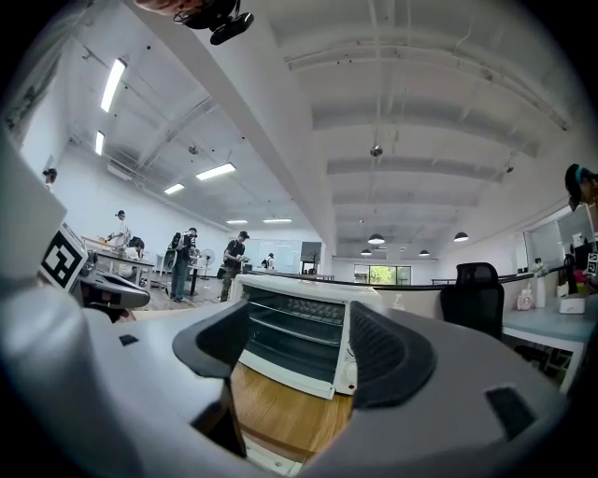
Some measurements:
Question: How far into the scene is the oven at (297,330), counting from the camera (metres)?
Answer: Somewhere near 0.326 metres.

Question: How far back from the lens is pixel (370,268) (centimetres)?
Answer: The depth is 485.4 centimetres.

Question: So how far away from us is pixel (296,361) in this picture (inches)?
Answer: Looks like 12.2 inches.

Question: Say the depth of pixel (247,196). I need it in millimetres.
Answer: Its depth is about 4704 millimetres.

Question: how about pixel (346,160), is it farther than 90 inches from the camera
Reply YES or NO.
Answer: YES.

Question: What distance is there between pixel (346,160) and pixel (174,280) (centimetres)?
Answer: The distance is about 464.9 centimetres.

